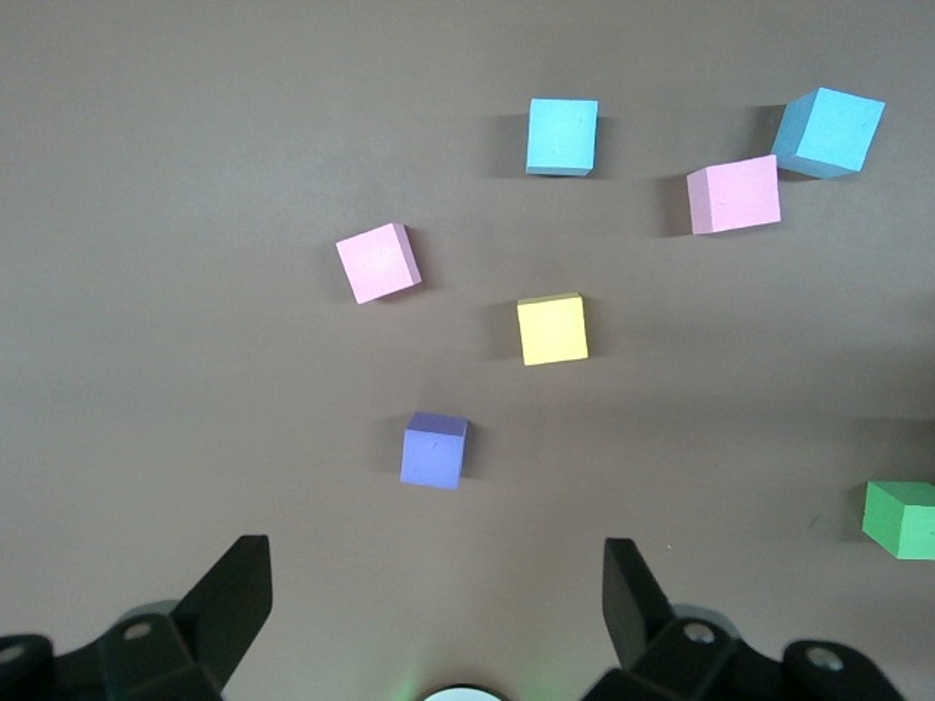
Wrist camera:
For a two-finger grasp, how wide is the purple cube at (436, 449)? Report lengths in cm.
6.3 centimeters
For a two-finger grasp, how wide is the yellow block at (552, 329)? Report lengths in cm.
6.2 centimeters
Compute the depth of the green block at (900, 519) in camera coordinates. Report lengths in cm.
56.8 centimeters
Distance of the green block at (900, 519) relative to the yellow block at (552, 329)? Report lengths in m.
0.404 meters
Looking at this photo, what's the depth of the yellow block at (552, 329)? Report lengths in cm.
54.9 centimeters
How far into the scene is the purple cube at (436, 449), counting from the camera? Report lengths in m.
0.584 meters
